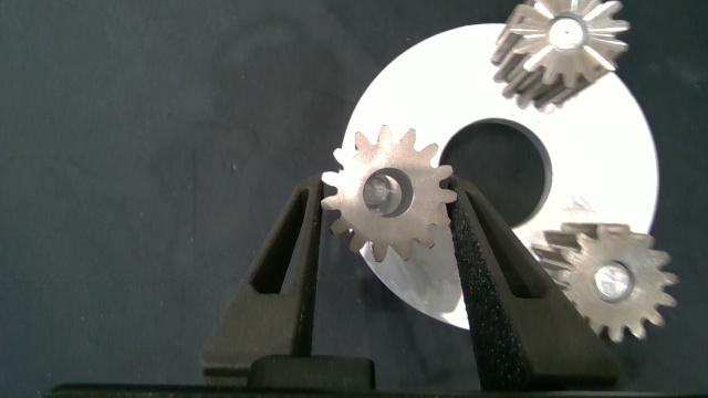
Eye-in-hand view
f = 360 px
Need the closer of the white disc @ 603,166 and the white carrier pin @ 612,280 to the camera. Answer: white carrier pin
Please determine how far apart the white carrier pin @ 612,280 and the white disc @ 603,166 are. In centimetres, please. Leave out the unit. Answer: 5.5
